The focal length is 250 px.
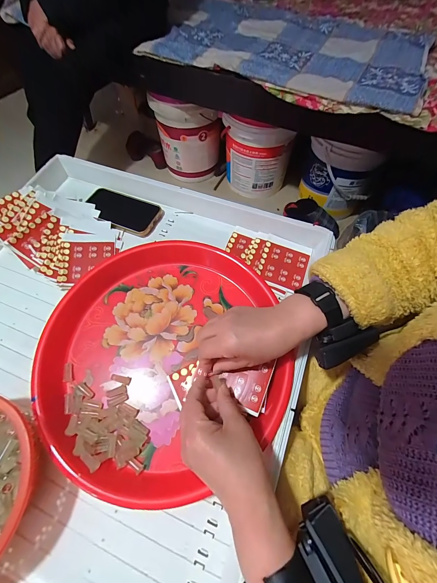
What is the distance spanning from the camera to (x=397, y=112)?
585mm

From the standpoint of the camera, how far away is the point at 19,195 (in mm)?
444

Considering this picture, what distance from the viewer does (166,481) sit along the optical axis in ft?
0.978

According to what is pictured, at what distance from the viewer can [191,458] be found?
9.71 inches

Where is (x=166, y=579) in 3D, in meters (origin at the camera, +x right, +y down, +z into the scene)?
(-0.055, 0.304, 0.282)

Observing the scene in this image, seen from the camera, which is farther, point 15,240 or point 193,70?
point 193,70

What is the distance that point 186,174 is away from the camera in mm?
1258

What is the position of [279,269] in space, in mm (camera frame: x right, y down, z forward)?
(102, -39, 426)

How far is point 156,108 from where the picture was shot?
1.009 meters

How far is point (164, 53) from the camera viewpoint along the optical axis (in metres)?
0.813

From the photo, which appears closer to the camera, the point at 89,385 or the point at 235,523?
the point at 235,523

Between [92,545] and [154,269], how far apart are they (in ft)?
1.135

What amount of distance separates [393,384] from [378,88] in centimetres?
76.0

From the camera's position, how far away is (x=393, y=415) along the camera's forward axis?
0.704ft

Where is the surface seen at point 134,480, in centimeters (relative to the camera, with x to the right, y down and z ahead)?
(-9.5, 21.4, 29.7)

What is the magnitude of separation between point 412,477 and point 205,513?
9.18 inches

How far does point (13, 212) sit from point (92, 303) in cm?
21.3

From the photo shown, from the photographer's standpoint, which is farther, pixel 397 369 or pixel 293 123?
pixel 293 123

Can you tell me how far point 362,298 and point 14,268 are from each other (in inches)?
21.15

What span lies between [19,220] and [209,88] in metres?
0.781

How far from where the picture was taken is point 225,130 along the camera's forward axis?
1.000 metres

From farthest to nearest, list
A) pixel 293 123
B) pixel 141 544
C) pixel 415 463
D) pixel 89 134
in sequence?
pixel 89 134
pixel 293 123
pixel 141 544
pixel 415 463

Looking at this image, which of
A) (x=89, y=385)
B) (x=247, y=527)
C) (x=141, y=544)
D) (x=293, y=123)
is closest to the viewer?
(x=247, y=527)
